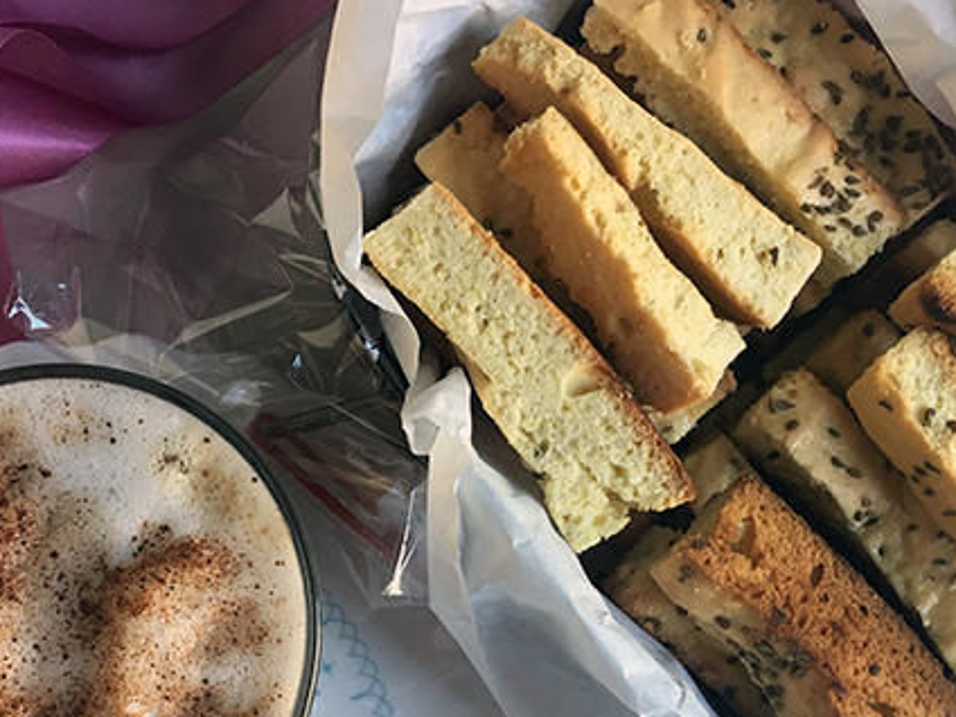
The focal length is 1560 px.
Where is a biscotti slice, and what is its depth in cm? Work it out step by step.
Position in the image: (530, 368)
Endpoints: (404, 206), (639, 508)
Apparent size = √((639 - 404)² + (508 - 206)²) = 383 px
True size ≈ 6.8 cm
Depth = focal length × true size / apparent size = 1560 × 6.8 / 383 = 27.7 cm
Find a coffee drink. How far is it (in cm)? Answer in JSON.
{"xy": [52, 630], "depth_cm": 26.6}
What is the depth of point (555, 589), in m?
0.284
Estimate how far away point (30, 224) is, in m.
0.327
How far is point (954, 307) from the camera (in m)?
0.284
